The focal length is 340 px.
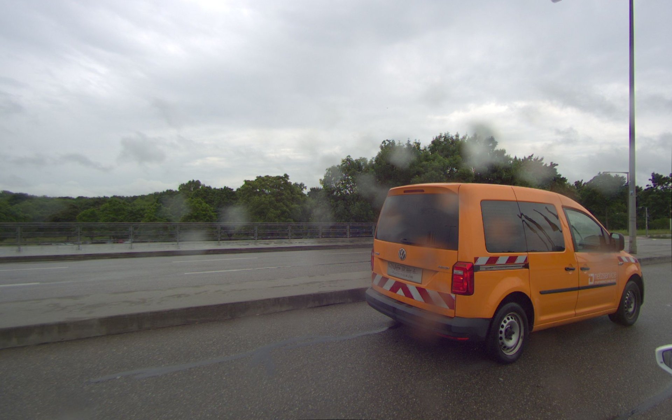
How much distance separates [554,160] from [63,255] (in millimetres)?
75992

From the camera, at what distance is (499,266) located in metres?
3.38

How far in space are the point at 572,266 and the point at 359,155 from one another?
85.8ft

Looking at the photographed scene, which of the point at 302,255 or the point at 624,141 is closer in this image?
the point at 302,255

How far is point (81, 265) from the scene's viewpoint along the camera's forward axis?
10.3 metres

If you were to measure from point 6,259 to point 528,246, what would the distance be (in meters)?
16.6

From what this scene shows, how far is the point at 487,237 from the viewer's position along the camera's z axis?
334 cm

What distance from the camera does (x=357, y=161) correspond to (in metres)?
28.6

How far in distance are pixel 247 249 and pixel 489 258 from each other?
48.9ft

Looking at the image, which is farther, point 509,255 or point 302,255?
point 509,255

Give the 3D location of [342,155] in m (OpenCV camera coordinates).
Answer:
(0.35, -4.67, 29.54)

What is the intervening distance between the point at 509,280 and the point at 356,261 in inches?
68.6

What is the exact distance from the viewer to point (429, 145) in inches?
1393

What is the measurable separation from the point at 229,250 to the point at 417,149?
19238 millimetres

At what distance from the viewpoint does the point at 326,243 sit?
9.68 feet

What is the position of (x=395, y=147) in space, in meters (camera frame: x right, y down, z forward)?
(4.60, -5.06, 28.02)

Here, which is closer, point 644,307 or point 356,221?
point 356,221

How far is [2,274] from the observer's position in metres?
8.57

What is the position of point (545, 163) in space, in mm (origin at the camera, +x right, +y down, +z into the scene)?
(39972, -9053, 66602)

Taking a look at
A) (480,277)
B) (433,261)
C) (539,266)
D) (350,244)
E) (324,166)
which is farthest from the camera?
(324,166)

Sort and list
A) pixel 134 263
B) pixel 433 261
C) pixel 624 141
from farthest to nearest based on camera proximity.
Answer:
pixel 624 141
pixel 134 263
pixel 433 261

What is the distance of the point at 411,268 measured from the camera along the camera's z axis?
9.40 ft

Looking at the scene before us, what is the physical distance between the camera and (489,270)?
10.8ft
